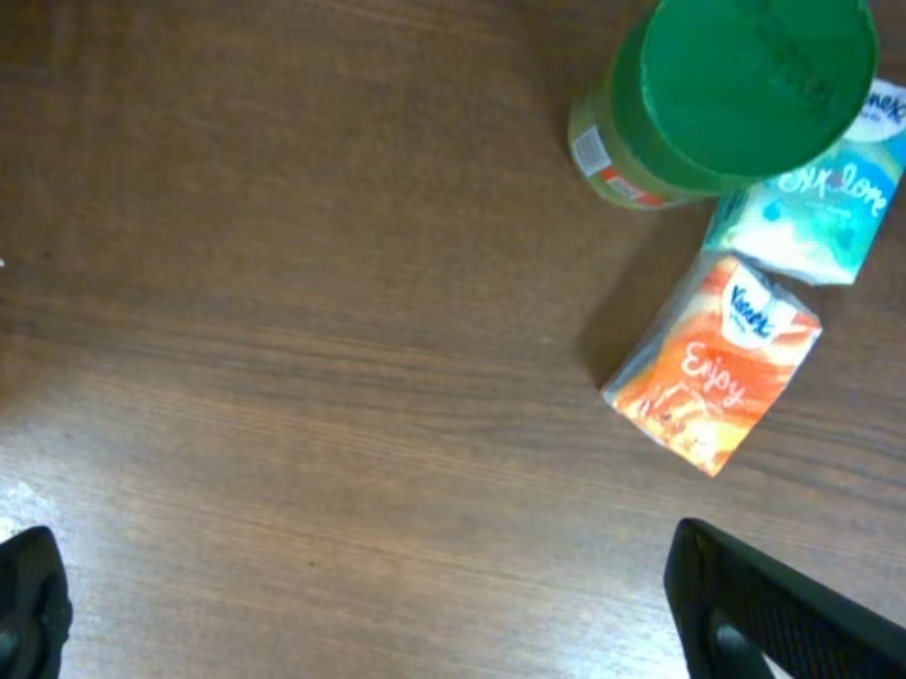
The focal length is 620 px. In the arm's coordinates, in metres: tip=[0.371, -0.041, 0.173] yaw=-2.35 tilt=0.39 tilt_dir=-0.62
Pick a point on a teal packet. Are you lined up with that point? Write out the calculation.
Teal packet: at (822, 198)
Spot straight below the gripper: (395, 388)
Gap right in the image ≈ 0.162 m
Gap up in the image ≈ 0.079 m
Image right, in the arm's axes = (cos(yaw), sin(yaw)) = (cos(-2.35), sin(-2.35)) = (-0.703, -0.711)
Image up, in the arm's axes = (-sin(yaw), cos(yaw)) = (0.711, -0.703)
Move = gap right · image right + gap up · image up = 0.162 · (-0.703, -0.711) + 0.079 · (0.711, -0.703) = (-0.058, -0.171) m
New position = tip + move = (0.371, -0.041) + (-0.058, -0.171) = (0.313, -0.212) m
Length of the move = √((-0.058)² + (-0.171)²) = 0.181 m
Lined up (within 0.02 m)? 0.181 ≥ 0.02, so no
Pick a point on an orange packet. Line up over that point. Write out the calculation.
Orange packet: at (708, 368)
Spot straight below the gripper: (395, 388)
Gap right in the image ≈ 0.125 m
Gap up in the image ≈ 0.013 m
Image right, in the arm's axes = (cos(yaw), sin(yaw)) = (cos(-2.35), sin(-2.35)) = (-0.703, -0.711)
Image up, in the arm's axes = (-sin(yaw), cos(yaw)) = (0.711, -0.703)
Move = gap right · image right + gap up · image up = 0.125 · (-0.703, -0.711) + 0.013 · (0.711, -0.703) = (-0.079, -0.098) m
New position = tip + move = (0.371, -0.041) + (-0.079, -0.098) = (0.292, -0.139) m
Length of the move = √((-0.079)² + (-0.098)²) = 0.126 m
Already lined up (within 0.02 m)? 0.126 ≥ 0.02, so no
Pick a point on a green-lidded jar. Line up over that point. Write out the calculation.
Green-lidded jar: at (746, 85)
Spot straight below the gripper: (395, 388)
Gap right in the image ≈ 0.104 m
Gap up in the image ≈ 0.103 m
Image right, in the arm's axes = (cos(yaw), sin(yaw)) = (cos(-2.35), sin(-2.35)) = (-0.703, -0.711)
Image up, in the arm's axes = (-sin(yaw), cos(yaw)) = (0.711, -0.703)
Move = gap right · image right + gap up · image up = 0.104 · (-0.703, -0.711) + 0.103 · (0.711, -0.703) = (0.000, -0.146) m
New position = tip + move = (0.371, -0.041) + (0.000, -0.146) = (0.371, -0.187) m
Length of the move = √(0.000² + (-0.146)²) = 0.146 m
Already lined up (within 0.02 m)? 0.146 ≥ 0.02, so no
